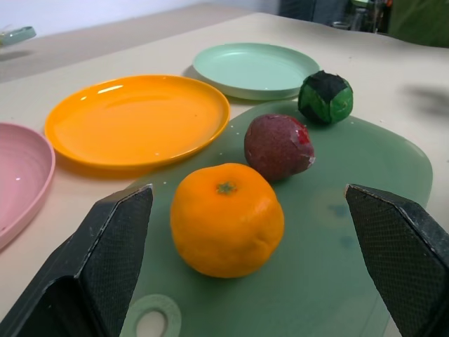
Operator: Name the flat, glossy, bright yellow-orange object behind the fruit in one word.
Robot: Plate
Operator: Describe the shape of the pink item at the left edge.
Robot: Round, with a raised rim
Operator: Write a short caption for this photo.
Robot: A robot gripper reaches toward fruit on a green cutting board, with colorful plates nearby.
